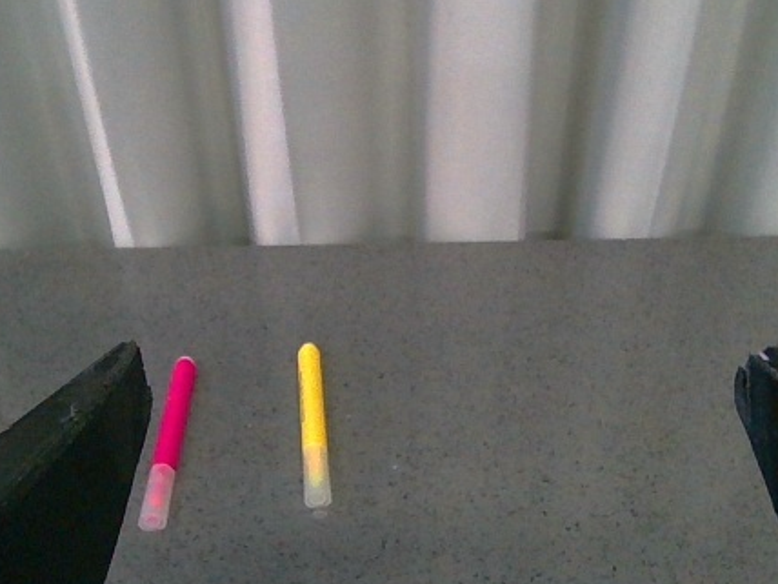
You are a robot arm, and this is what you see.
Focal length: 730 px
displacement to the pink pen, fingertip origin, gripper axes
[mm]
135 millimetres left, 282 millimetres down, 232 millimetres forward
